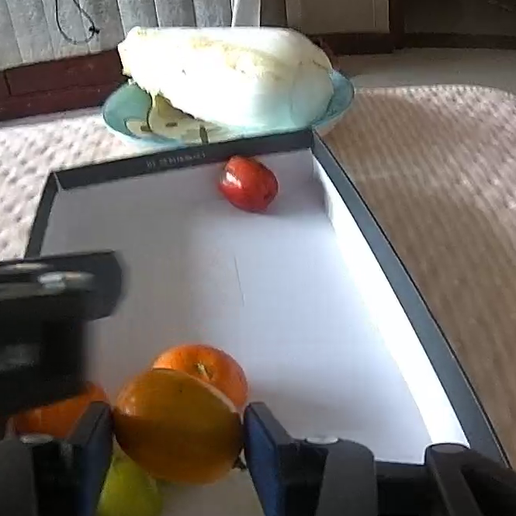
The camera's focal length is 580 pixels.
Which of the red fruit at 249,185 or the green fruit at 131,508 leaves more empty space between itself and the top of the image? the green fruit
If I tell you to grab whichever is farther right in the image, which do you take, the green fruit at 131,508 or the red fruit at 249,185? the red fruit
